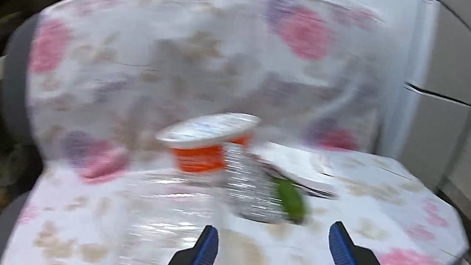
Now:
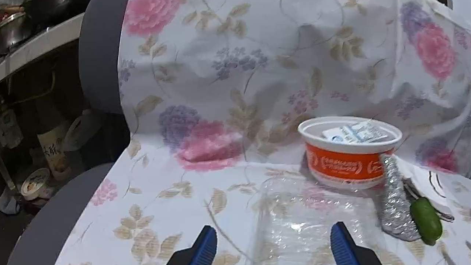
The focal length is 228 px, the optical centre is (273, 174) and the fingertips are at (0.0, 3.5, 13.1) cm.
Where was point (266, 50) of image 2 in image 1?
[132, 70]
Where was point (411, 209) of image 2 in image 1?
[274, 192]
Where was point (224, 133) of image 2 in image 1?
[111, 148]
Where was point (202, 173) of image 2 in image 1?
[97, 186]
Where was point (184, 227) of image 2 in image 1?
[79, 231]
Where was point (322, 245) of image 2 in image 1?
[176, 235]
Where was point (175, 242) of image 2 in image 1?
[73, 244]
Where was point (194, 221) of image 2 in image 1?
[86, 225]
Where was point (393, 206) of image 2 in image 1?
[239, 190]
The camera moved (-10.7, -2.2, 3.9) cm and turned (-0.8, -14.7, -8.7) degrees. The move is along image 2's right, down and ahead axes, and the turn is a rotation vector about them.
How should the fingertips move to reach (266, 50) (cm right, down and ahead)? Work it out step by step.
Same point in image 1: (132, 70)
Lens distortion: too large to triangulate
Depth ≈ 28.0 cm
Right of the camera ≈ -1.0 cm
Down from the camera ≈ -17.0 cm
Offset = (right, down, depth) - fingertips = (-1.0, -17.0, 28.0) - (0.0, 3.5, 13.1) = (-1.0, -20.5, 14.9) cm
Between the fingers? no
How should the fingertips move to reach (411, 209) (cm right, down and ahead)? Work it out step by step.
Same point in image 1: (274, 192)
Lens distortion: too large to triangulate
Depth ≈ 25.6 cm
Right of the camera ≈ 18.0 cm
Down from the camera ≈ 4.7 cm
Offset = (right, down, depth) - fingertips = (18.0, 4.7, 25.6) - (0.0, 3.5, 13.1) = (18.0, 1.2, 12.5) cm
Between the fingers? no
